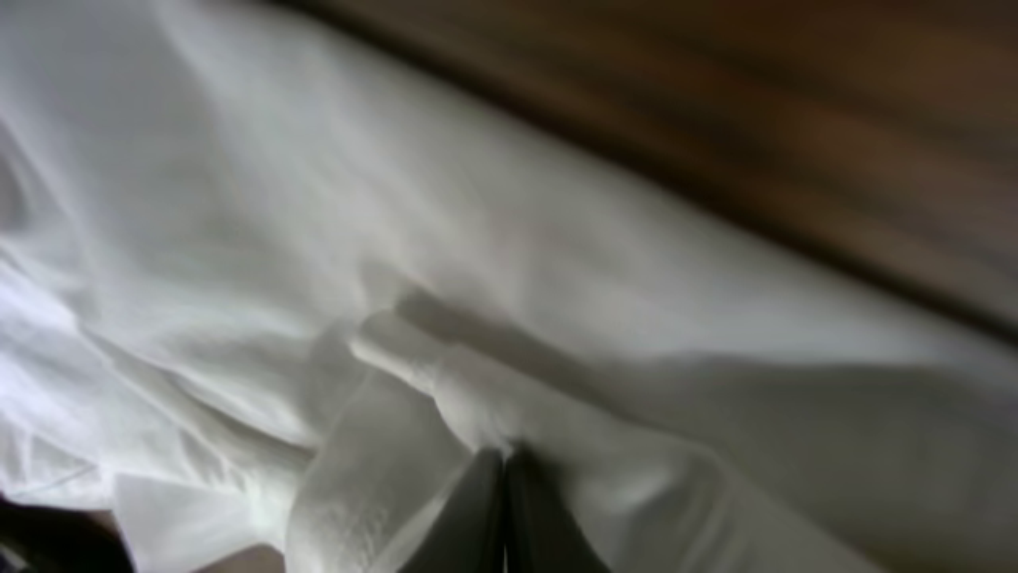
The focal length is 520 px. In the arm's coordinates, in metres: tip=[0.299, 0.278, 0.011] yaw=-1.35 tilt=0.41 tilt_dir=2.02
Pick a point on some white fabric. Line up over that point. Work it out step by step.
White fabric: pixel (260, 185)
Spot straight below the gripper: (522, 439)
Gap right in the picture ≈ -0.066 m
Gap up in the picture ≈ 0.040 m
Picture right, in the arm's axes = (cos(yaw), sin(yaw)) = (cos(-1.35), sin(-1.35)) = (0.219, -0.976)
Picture up, in the arm's axes = (-sin(yaw), cos(yaw)) = (0.976, 0.219)
Move = gap right · picture right + gap up · picture up = -0.066 · (0.219, -0.976) + 0.040 · (0.976, 0.219) = (0.025, 0.073) m
Target = tip + move = (0.299, 0.278) + (0.025, 0.073) = (0.324, 0.351) m
Length of the move = √(0.025² + 0.073²) = 0.077 m
Lined up already (within 0.02 m)? 0.077 ≥ 0.02, so no
